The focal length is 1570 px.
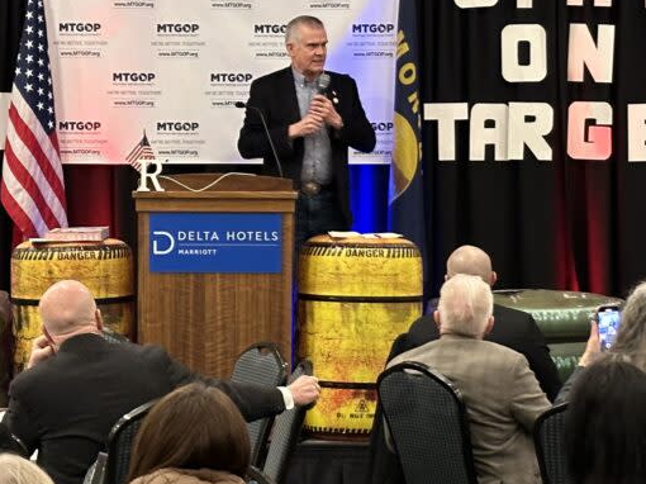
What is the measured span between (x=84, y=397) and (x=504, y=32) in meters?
4.92

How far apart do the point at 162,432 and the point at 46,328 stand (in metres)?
2.01

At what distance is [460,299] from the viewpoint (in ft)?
17.2

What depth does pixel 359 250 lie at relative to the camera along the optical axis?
7167mm

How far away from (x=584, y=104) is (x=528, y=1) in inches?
25.8

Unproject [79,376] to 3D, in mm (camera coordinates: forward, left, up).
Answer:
(4556, 707, -391)

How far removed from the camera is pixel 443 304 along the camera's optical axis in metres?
5.29

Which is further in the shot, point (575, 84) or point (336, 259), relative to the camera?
point (575, 84)

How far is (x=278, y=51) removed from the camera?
342 inches

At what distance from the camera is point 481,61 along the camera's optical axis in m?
8.87

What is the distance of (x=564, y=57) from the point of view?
8895 mm

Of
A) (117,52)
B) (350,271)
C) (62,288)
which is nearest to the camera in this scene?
(62,288)

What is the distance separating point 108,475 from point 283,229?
117 inches

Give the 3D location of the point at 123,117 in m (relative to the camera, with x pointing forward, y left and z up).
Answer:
(8.74, 1.11, 0.69)

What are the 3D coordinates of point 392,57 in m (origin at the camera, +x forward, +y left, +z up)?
(8.71, -0.38, 1.02)

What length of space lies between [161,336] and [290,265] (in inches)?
26.0

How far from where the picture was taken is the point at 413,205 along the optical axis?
28.3 ft

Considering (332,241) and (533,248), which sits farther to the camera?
(533,248)

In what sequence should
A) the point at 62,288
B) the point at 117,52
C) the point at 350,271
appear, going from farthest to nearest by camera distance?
the point at 117,52, the point at 350,271, the point at 62,288

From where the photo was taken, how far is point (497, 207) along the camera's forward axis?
8.90m

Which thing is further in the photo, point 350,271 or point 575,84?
point 575,84

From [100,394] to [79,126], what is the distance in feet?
14.4

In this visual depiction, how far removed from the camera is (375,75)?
8.70m
